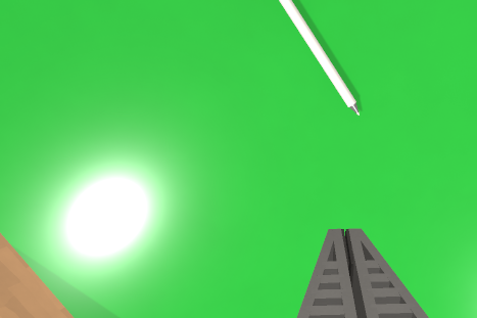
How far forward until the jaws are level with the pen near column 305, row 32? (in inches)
7.8in.

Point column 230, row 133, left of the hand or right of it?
Left.

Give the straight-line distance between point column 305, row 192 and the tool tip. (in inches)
8.4in.

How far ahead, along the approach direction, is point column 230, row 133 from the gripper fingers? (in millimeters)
193mm.

